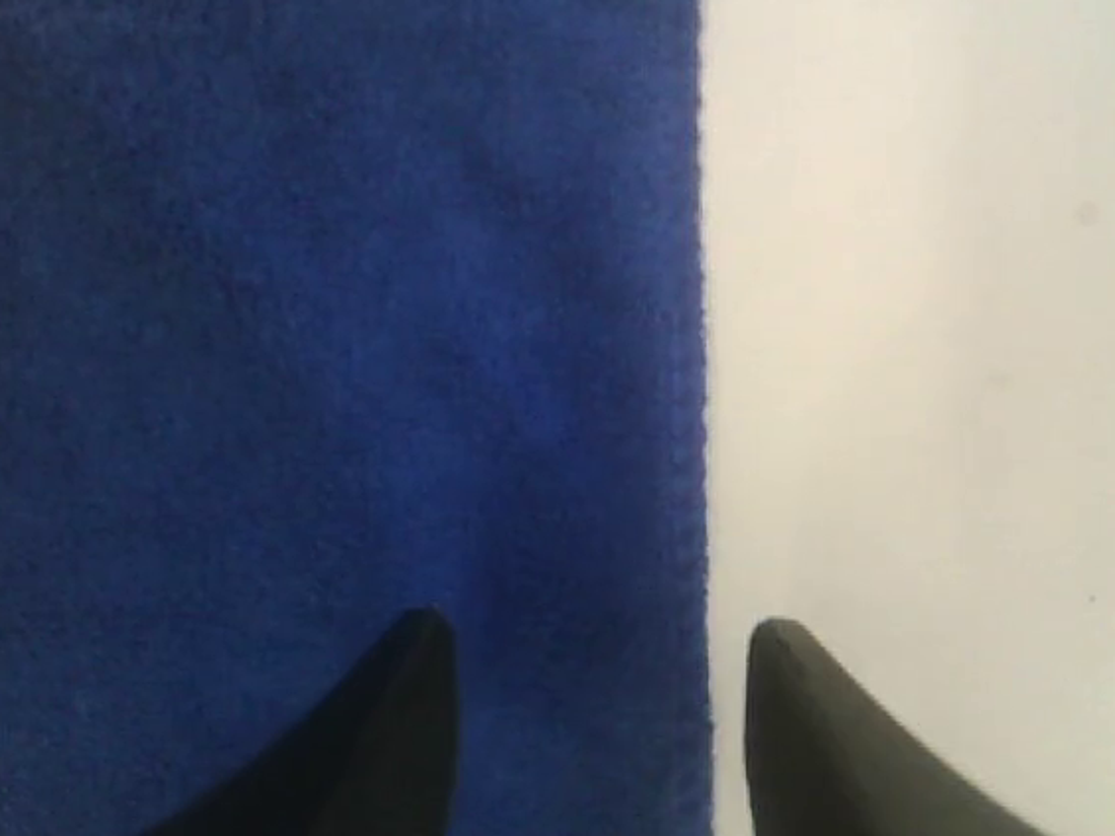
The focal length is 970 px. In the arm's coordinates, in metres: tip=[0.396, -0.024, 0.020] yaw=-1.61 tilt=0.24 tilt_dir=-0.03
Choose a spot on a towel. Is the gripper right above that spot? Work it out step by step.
Towel: at (336, 300)
Where the gripper would land: (595, 666)
Gap right in the image ≈ -0.033 m
Gap up in the image ≈ 0.047 m
Image right, in the arm's axes = (cos(yaw), sin(yaw)) = (cos(-1.61), sin(-1.61)) = (-0.039, -0.999)
Image up, in the arm's axes = (-sin(yaw), cos(yaw)) = (0.999, -0.039)
Move = gap right · image right + gap up · image up = -0.033 · (-0.039, -0.999) + 0.047 · (0.999, -0.039) = (0.048, 0.031) m
Goal = tip + move = (0.396, -0.024) + (0.048, 0.031) = (0.444, 0.007) m
Length of the move = √(0.048² + 0.031²) = 0.057 m
Lined up (within 0.02 m)? 0.057 ≥ 0.02, so no
